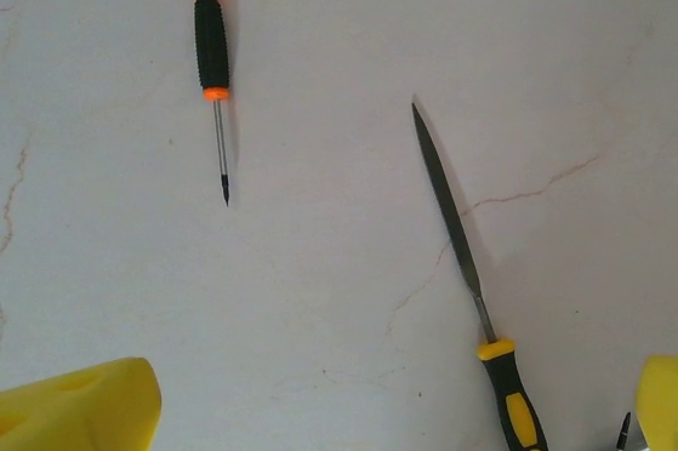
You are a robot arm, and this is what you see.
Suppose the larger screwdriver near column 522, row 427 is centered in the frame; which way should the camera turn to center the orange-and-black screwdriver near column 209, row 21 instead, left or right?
left

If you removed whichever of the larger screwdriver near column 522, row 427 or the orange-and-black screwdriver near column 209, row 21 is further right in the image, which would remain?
the orange-and-black screwdriver

